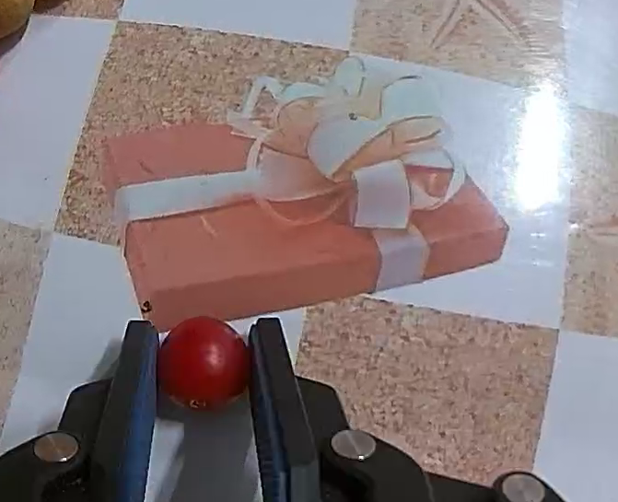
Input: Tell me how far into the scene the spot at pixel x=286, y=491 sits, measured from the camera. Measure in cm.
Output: 7.8 centimeters
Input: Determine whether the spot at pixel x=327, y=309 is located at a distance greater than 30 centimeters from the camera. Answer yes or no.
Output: No
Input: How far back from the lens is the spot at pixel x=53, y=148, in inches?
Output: 5.4 inches
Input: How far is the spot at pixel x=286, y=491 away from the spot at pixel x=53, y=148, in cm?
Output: 10.7 centimeters
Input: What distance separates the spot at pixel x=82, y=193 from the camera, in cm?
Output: 13.5 centimeters
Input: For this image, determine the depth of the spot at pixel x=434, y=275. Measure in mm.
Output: 138 millimeters
